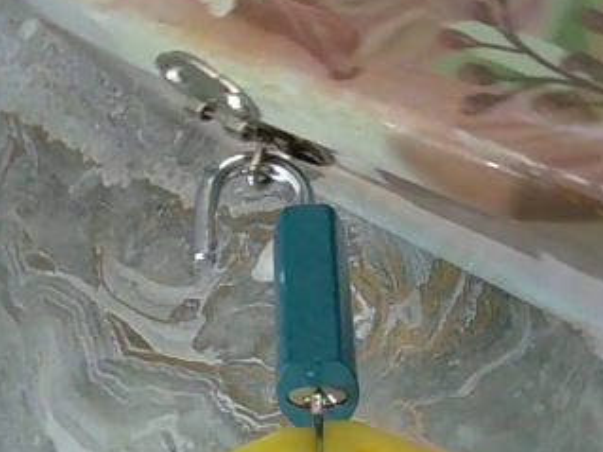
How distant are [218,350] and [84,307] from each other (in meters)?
0.053

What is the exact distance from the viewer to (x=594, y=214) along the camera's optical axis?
71 millimetres

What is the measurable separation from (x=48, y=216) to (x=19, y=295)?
0.090ft

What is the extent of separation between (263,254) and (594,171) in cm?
13.2

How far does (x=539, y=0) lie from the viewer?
3.14 inches

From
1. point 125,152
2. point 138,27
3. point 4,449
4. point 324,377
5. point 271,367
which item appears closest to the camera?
point 324,377

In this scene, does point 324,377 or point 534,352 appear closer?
point 324,377

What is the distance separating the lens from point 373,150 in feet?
0.310

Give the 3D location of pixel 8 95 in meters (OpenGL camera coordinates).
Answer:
(-0.115, 0.051, -0.288)

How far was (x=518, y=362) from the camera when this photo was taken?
15.2cm

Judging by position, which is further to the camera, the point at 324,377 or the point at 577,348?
the point at 577,348

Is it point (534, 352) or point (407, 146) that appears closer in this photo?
point (407, 146)

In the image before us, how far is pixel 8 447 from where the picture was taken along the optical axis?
0.700 ft

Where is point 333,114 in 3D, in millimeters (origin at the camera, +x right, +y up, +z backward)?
(4, 14, -92)

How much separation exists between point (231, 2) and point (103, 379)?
0.132 metres

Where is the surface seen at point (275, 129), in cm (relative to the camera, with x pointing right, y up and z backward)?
(-0.4, 1.6, -11.8)

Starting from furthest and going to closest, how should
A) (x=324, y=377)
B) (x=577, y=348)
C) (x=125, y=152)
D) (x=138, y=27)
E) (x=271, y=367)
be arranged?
(x=125, y=152)
(x=271, y=367)
(x=577, y=348)
(x=138, y=27)
(x=324, y=377)

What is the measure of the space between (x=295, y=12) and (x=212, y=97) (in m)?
0.024

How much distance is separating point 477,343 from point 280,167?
0.063m

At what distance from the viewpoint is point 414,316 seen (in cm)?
16.7

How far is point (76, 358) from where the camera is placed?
214mm

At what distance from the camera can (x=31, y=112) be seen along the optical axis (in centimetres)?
27.5

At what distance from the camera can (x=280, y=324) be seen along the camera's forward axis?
99 millimetres
